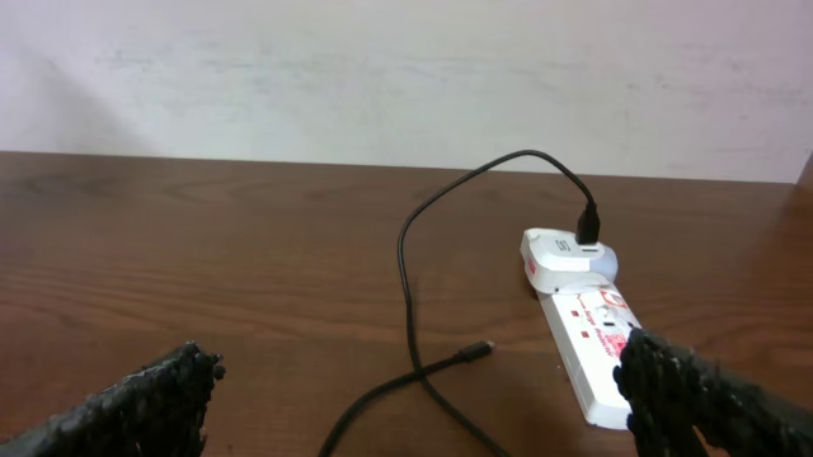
Q: Is the black plug at 588,227 found on the right side of the jaws from the camera's view?
a: No
b: Yes
A: b
Q: Is the black plug at 588,227 still farther away than 10 cm along the line the tool tip is pointing?
a: No
b: Yes
A: b
